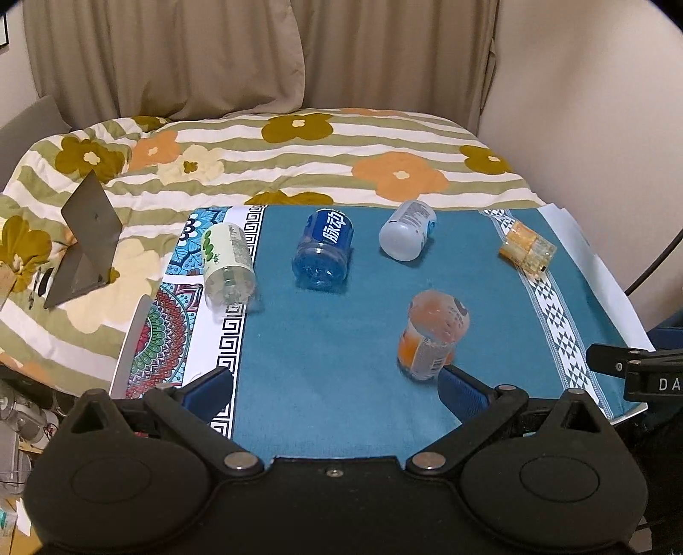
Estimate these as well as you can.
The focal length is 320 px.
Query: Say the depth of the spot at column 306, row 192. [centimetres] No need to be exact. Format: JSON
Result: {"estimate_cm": 84}
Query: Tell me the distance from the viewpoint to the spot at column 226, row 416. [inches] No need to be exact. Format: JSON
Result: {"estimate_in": 12}
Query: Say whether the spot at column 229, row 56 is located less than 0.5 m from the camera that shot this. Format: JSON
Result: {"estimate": false}
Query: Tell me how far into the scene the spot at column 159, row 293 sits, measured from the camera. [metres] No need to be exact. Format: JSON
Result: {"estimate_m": 0.37}
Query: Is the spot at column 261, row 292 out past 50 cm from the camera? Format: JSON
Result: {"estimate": false}
